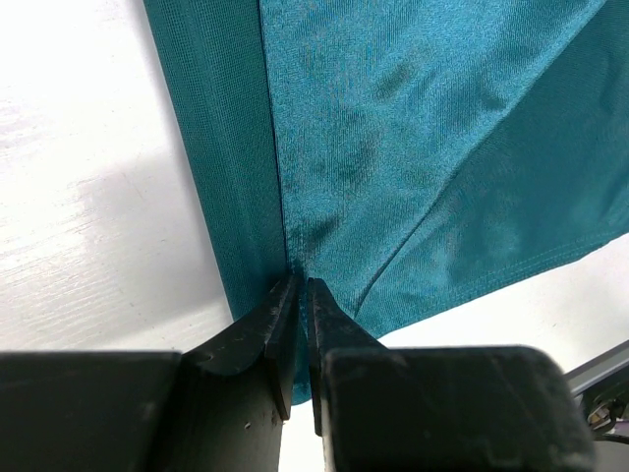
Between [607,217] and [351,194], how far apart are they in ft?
0.552

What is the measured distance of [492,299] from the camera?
0.221 meters

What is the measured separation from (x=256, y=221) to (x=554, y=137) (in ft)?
0.465

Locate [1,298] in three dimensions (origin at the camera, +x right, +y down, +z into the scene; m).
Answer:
(-0.099, 0.018, 0.119)

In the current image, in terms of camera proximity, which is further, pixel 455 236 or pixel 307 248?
pixel 455 236

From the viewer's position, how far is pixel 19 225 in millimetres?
111

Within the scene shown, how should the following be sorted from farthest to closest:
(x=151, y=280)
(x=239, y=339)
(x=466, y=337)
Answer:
(x=466, y=337), (x=151, y=280), (x=239, y=339)

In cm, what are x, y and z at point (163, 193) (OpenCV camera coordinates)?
(-4.9, -1.5, 12.2)

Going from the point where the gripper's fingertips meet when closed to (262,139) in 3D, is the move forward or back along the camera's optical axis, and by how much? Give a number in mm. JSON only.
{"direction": "back", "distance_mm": 26}

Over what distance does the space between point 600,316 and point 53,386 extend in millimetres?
349

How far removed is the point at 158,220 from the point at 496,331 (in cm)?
21.1

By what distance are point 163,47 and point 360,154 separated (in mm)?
71

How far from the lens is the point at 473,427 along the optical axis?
30 millimetres

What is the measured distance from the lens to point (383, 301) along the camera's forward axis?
18.3 centimetres

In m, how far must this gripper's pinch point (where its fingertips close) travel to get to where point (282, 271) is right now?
0.009

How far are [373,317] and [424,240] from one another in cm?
4.4

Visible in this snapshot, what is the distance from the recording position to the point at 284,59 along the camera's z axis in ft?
0.373

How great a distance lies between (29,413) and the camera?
0.102 feet

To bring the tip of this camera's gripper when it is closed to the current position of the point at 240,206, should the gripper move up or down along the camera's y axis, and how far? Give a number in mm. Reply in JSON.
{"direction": "up", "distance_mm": 28}

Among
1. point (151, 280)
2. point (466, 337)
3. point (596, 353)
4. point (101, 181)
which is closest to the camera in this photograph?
point (101, 181)

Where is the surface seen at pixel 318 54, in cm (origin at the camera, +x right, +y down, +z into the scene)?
(0.0, -5.7, 11.7)

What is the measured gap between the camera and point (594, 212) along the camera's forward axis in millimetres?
211

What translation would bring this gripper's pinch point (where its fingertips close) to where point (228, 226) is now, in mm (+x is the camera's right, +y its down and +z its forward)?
(-25, -21, -17)

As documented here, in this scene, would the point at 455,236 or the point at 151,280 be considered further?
the point at 455,236

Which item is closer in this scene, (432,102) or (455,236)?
(432,102)

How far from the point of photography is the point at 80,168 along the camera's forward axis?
0.359 feet

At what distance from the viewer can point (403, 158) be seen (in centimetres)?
14.7
